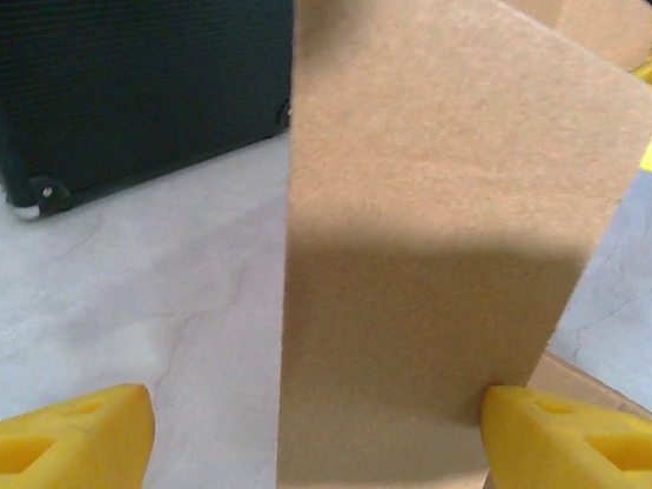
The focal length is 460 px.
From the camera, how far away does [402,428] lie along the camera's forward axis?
0.094 meters

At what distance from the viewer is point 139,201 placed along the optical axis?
39.9 cm

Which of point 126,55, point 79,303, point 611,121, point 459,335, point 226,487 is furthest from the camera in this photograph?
point 126,55

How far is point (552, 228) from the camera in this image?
70mm

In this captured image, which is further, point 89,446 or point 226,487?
point 226,487

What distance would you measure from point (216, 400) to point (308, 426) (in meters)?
0.180

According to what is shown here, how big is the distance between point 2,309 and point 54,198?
100 millimetres

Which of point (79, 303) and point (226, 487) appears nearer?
point (226, 487)

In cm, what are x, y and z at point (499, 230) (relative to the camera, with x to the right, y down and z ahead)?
(2.6, -0.2, 6.9)

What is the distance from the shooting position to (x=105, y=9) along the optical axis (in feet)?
1.030

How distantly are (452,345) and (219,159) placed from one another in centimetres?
42.0

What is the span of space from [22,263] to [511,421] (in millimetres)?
352

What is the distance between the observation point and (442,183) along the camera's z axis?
64 mm

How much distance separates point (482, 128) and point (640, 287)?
370 millimetres

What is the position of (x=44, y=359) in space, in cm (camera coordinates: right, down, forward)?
(-16.5, 6.7, 26.5)

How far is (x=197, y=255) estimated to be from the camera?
0.348 metres

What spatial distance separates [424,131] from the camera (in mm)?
59

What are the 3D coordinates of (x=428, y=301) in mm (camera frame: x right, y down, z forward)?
(17, 9, 76)

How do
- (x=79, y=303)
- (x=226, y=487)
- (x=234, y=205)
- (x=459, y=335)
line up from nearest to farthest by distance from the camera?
(x=459, y=335)
(x=226, y=487)
(x=79, y=303)
(x=234, y=205)

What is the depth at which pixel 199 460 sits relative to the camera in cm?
22.6

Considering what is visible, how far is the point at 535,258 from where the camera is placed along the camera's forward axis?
73mm

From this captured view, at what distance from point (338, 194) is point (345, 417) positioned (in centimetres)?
4.9

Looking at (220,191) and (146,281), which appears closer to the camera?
(146,281)
